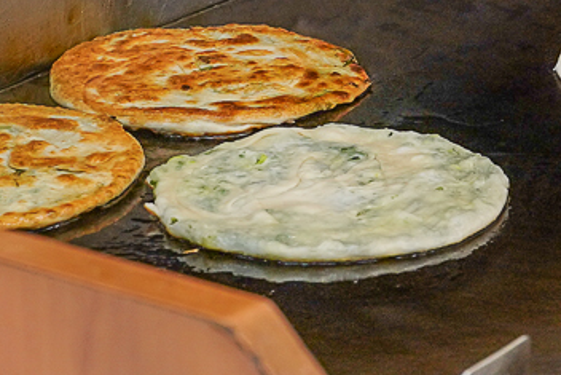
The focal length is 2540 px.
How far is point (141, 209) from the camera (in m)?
1.544
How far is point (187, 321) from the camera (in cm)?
112.2
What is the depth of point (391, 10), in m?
1.831
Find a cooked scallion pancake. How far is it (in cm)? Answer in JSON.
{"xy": [329, 195], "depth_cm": 153.1}
